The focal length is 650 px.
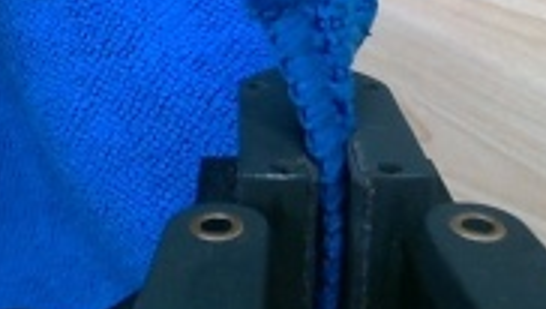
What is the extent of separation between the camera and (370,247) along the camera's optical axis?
3.14 inches

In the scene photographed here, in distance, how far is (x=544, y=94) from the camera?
0.737 feet

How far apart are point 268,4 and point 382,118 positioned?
2.3cm

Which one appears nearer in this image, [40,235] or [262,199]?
[262,199]

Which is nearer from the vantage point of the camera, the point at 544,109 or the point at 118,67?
the point at 118,67

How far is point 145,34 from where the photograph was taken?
119mm

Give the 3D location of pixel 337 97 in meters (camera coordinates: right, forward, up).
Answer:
(0.009, 0.088, 0.008)

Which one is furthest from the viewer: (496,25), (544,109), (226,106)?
(496,25)

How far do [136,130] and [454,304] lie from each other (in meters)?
0.069

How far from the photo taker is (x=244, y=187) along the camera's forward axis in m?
0.078

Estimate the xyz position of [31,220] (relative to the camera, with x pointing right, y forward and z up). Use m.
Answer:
(-0.061, 0.165, -0.016)

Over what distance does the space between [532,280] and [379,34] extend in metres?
0.192

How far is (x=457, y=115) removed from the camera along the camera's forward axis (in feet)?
0.736

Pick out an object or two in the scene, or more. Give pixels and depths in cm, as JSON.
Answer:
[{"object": "blue cloth", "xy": [64, 112], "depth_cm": 12.6}]

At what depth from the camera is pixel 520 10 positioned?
24.5cm

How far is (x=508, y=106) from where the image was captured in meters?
0.224

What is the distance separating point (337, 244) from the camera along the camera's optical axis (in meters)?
0.085
